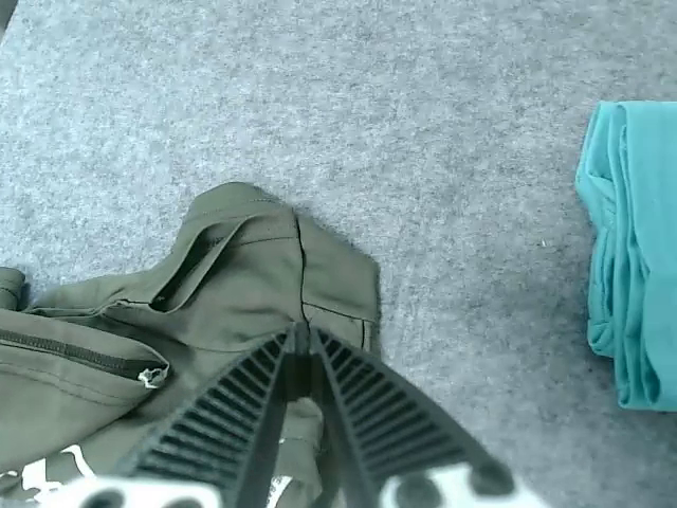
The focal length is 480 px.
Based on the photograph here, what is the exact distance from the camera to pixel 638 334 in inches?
8.44

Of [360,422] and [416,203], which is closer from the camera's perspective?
[360,422]

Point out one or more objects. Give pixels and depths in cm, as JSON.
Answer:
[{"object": "crumpled olive shirt", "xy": [244, 276], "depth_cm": 27.7}]

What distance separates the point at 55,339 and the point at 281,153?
171 mm

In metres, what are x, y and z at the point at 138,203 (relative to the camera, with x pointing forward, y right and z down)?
(0.324, -0.134, -0.035)

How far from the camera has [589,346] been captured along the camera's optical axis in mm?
237

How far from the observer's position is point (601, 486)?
0.727ft

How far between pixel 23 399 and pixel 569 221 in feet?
1.05

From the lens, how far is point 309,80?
31.5 cm

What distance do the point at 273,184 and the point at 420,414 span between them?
229mm

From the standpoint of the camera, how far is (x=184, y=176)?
320 millimetres

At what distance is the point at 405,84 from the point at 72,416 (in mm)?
272

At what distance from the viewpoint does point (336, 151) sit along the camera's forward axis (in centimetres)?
29.7

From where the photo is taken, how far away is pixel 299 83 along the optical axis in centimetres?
31.6

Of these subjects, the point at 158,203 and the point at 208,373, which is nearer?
the point at 208,373

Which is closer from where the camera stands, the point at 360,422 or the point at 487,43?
the point at 360,422

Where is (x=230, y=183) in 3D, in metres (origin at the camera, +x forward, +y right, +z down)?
(0.299, -0.066, -0.045)

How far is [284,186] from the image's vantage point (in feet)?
0.98
